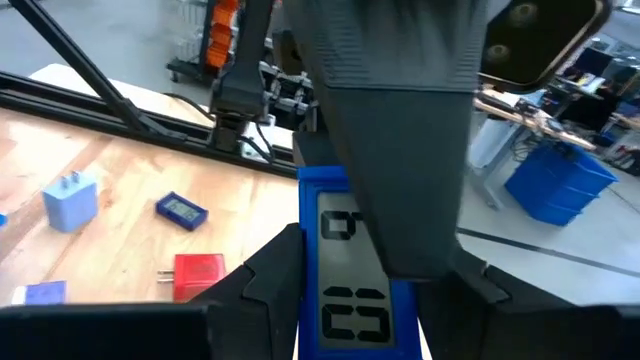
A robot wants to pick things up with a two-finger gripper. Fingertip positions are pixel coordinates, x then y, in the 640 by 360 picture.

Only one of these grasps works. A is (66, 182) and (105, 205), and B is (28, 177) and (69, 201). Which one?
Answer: A

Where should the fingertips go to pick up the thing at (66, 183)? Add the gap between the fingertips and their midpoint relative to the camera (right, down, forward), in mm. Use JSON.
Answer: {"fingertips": [[33, 206], [107, 197]], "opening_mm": 69, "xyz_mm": [-291, 24, 374]}

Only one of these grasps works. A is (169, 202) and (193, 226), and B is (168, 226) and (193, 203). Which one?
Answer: B

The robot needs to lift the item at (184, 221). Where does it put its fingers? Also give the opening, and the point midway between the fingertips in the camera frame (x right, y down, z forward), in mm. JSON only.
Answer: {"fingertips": [[164, 233], [190, 194]], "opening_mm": 84, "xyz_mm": [-201, 45, 452]}

